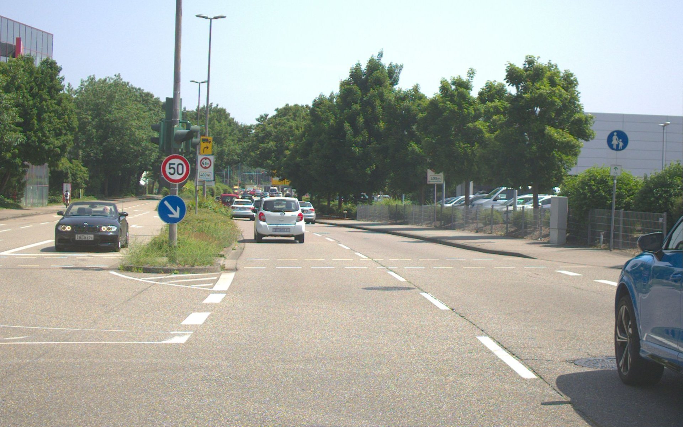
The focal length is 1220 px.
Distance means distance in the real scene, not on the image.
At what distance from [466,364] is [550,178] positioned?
3349 centimetres

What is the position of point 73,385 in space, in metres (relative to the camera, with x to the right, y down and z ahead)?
(-2.10, 1.38, 9.62)

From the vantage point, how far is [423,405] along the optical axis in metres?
8.77

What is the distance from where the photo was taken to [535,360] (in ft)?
36.3

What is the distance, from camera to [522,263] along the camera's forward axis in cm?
2750

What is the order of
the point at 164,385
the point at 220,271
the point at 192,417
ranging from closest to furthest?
the point at 192,417
the point at 164,385
the point at 220,271

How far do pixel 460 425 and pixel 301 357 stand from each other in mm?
3468

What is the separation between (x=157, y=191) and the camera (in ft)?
81.6

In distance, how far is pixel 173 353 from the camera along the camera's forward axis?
37.7 feet

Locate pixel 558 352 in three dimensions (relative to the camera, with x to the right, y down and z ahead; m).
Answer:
(2.11, 1.37, 11.71)

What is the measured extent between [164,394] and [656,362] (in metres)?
3.67

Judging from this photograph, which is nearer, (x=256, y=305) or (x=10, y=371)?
(x=10, y=371)

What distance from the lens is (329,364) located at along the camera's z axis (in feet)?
35.6

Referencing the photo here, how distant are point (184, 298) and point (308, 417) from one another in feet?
31.4

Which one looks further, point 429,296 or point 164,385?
point 429,296

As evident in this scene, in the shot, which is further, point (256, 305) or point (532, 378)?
point (256, 305)

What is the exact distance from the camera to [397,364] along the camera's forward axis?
1087 cm

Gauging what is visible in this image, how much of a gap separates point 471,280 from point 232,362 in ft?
34.9

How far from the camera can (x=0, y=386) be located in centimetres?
955

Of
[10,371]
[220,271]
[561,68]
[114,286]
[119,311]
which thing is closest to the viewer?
[10,371]

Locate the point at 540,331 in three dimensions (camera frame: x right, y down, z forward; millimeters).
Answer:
(2202, 1336, 13365)

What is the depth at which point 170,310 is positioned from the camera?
625 inches

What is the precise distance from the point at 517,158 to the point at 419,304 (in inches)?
1104
